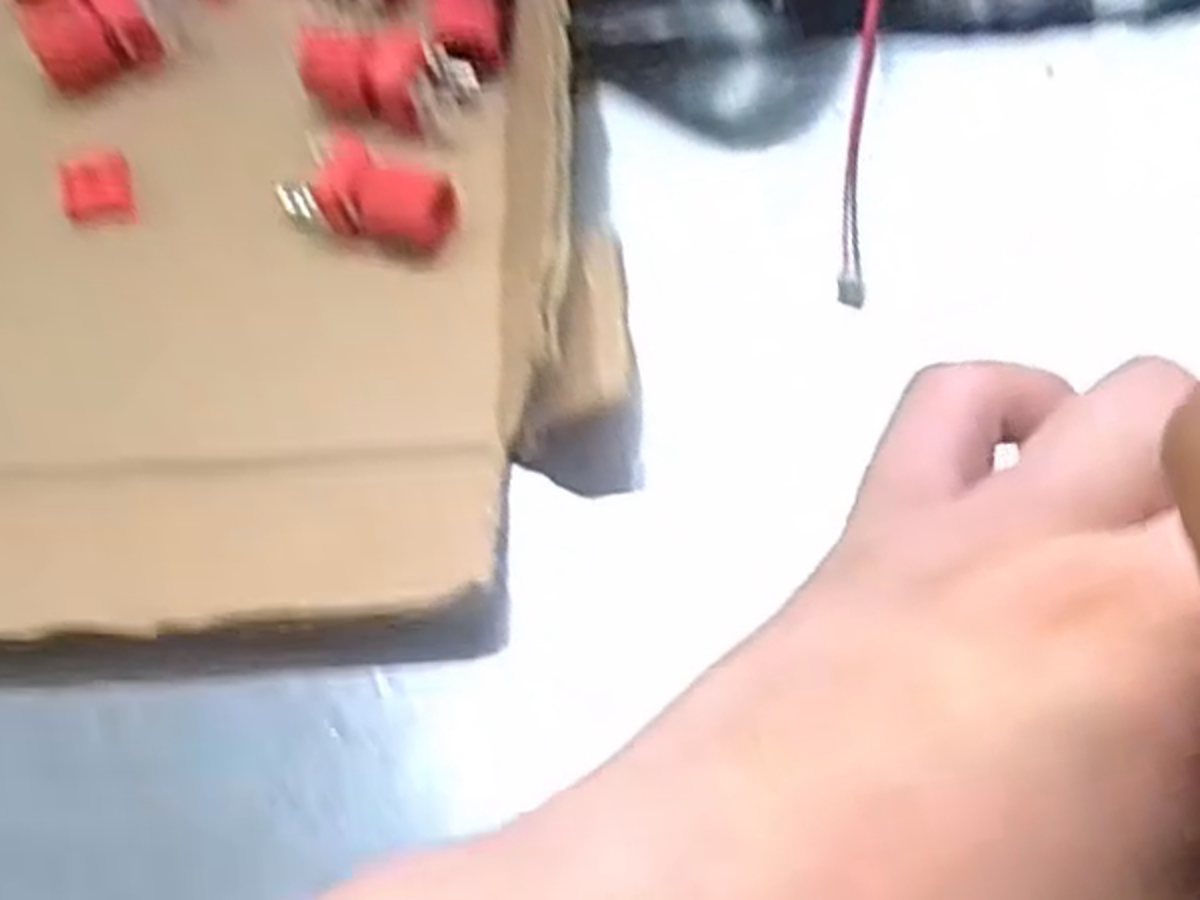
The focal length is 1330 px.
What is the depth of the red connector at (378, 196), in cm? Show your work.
Opposite edges: (279, 183), (452, 232)
Physical size: about 3.4 cm
Apparent size = sqrt((452 - 279)^2 + (232 - 183)^2) = 180 px
Distance from the camera = focal length * physical size / apparent size = 1330 * 3.4 / 180 = 25.1 cm
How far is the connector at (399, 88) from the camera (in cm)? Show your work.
Opposite edges: (296, 57), (477, 99)
Physical size: about 3.7 cm
Apparent size = sqrt((477 - 296)^2 + (99 - 57)^2) = 186 px
Distance from the camera = focal length * physical size / apparent size = 1330 * 3.7 / 186 = 26.5 cm
